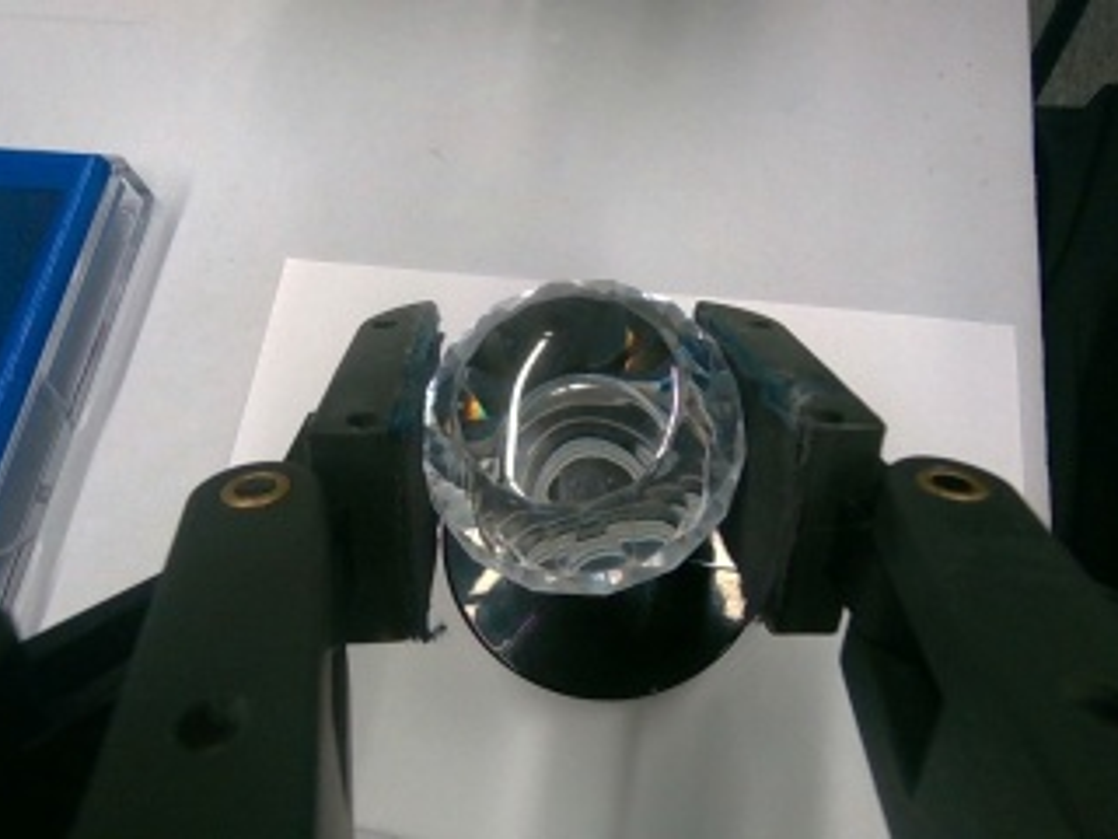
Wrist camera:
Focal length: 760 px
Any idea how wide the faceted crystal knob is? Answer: 3.8 cm
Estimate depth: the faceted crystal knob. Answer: The camera is 9.4 cm from the faceted crystal knob.
